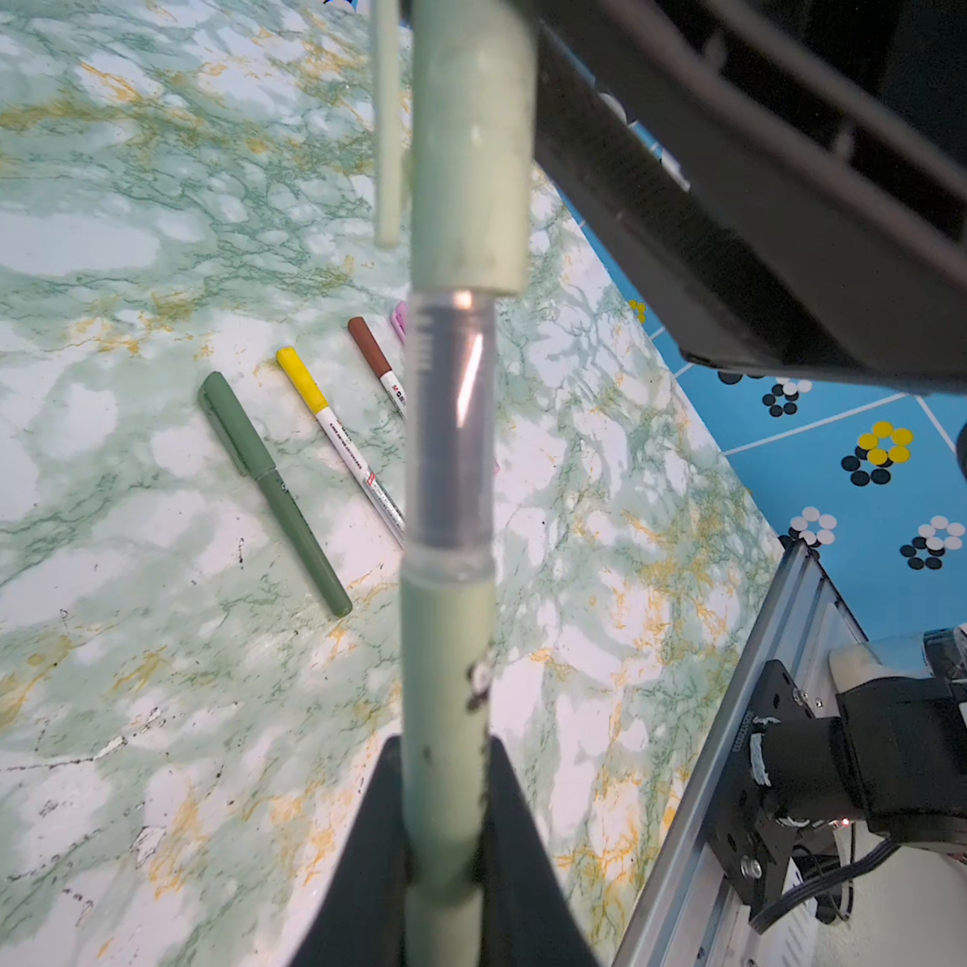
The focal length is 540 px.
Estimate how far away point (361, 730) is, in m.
0.267
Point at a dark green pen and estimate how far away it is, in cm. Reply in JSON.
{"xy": [252, 457], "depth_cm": 28.2}
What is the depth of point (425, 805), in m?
0.070
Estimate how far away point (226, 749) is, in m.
0.231
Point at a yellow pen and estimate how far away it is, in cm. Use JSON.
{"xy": [289, 359], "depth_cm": 32.3}
